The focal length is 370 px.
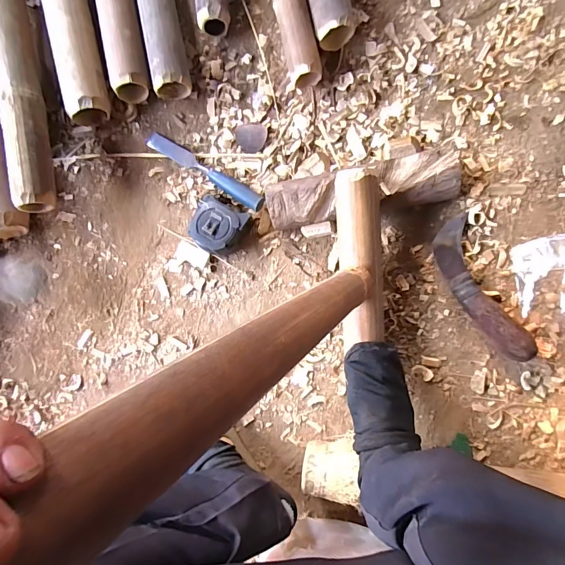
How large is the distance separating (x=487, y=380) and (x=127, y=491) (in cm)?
54.5

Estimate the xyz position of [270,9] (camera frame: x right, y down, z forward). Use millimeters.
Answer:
(-20, -434, 590)

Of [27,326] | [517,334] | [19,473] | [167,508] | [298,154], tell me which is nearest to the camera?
[19,473]

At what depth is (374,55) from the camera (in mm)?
574

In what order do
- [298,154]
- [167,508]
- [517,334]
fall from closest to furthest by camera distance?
[167,508] → [517,334] → [298,154]

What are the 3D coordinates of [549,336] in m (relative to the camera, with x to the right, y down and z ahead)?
(0.378, 0.077, 0.526)

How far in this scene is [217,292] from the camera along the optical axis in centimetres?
60.6

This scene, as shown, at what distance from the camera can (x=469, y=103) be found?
0.551 meters

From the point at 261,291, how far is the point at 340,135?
0.273 metres

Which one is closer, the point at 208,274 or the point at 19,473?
the point at 19,473

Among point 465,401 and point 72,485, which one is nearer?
point 72,485

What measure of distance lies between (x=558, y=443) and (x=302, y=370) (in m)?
0.375

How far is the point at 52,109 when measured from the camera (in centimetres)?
64.1

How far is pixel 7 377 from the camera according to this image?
2.179 feet

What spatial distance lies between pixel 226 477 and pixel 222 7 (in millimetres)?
669

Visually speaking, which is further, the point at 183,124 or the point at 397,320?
the point at 183,124

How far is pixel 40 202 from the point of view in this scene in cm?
55.4

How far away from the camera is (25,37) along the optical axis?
58.1 centimetres

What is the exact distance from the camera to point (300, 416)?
1.930 ft

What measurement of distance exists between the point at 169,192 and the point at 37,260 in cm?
25.9

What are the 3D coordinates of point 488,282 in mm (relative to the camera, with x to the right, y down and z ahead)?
(303, 0, 547)

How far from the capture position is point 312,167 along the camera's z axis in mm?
581

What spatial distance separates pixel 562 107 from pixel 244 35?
0.485 m
